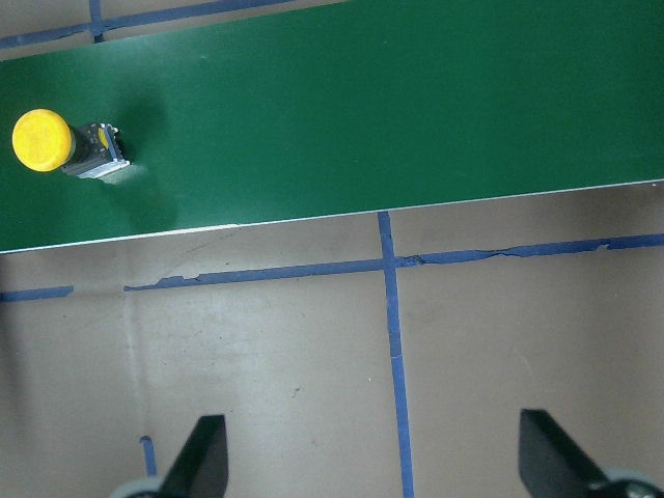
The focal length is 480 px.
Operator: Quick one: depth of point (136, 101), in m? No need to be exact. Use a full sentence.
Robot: The camera is separated from point (136, 101) by 0.37 m.
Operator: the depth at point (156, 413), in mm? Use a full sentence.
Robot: In camera coordinates, point (156, 413) has a depth of 466 mm.
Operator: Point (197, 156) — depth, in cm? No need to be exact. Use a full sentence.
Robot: Point (197, 156) sits 37 cm from the camera.
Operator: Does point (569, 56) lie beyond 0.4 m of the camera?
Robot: No
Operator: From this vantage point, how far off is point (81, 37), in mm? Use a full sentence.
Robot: In this image, the depth of point (81, 37) is roughly 439 mm.
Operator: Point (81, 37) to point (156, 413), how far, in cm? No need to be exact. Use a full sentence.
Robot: The vector from point (81, 37) to point (156, 413) has a length of 36 cm.
